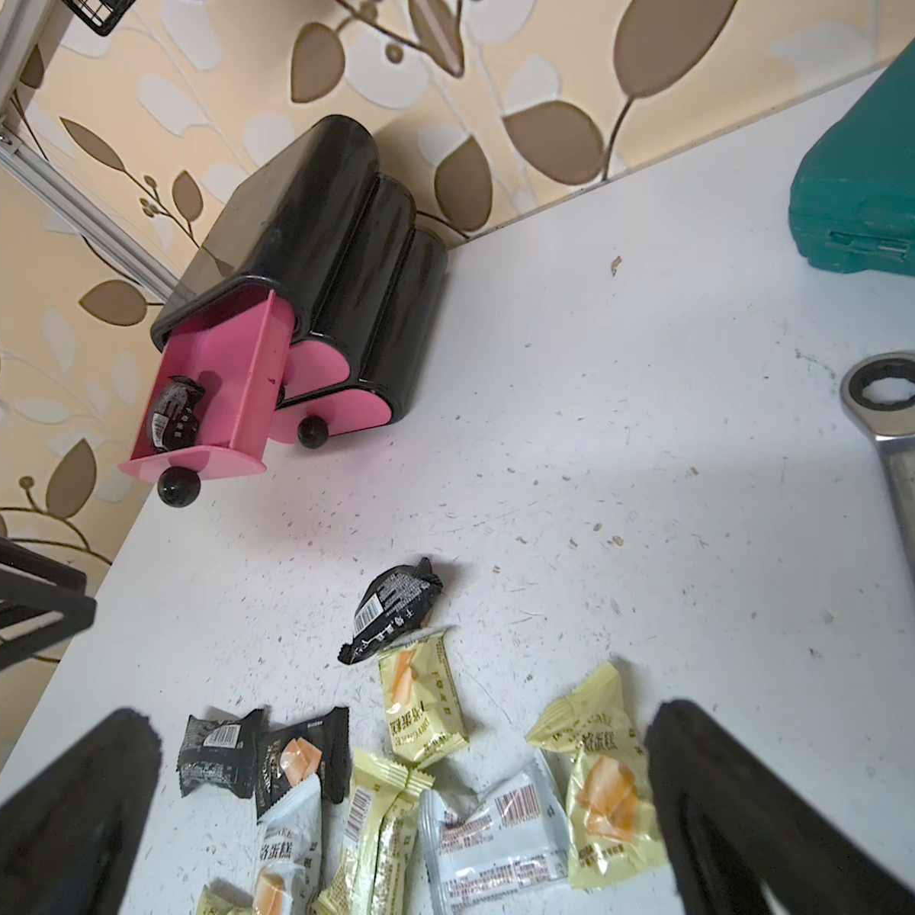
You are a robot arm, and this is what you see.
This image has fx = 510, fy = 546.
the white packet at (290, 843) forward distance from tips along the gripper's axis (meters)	0.109
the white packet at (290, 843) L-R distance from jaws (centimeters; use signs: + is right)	-5.9
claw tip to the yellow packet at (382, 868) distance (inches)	8.7
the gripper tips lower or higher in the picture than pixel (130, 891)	higher
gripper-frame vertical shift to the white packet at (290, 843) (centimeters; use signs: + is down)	23.9
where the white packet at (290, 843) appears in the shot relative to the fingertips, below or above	below
